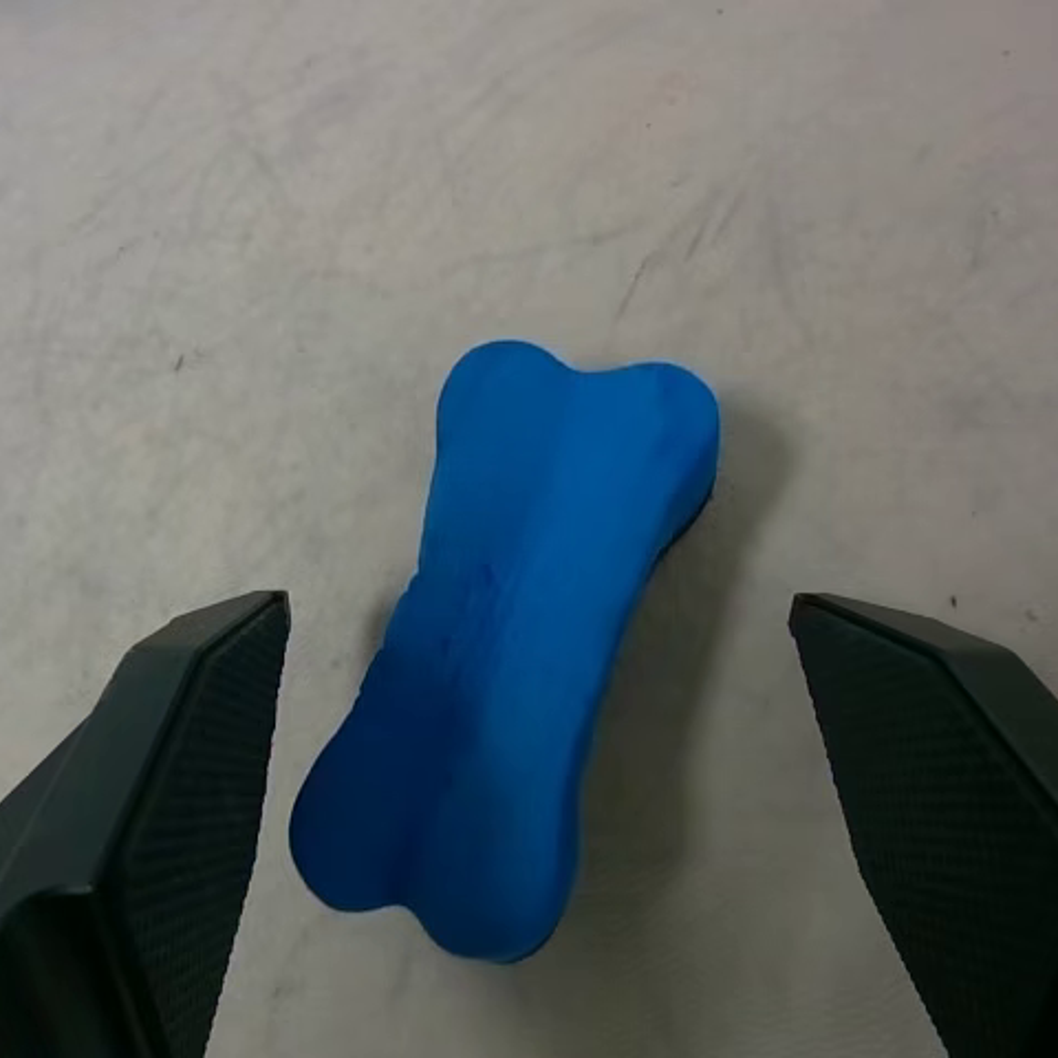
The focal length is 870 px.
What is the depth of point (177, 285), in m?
0.157
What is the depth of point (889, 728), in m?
0.081
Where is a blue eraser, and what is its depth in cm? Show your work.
Position in the image: (439, 799)
Edges: (411, 909), (600, 371)
Span in the image = √((600 − 411)² + (909 − 371)²) = 570 px
Actual span ≈ 6.8 cm
Distance from the camera = focal length × actual span ÷ span in the image = 870 × 6.8 ÷ 570 = 10.4 cm
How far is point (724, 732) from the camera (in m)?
0.106
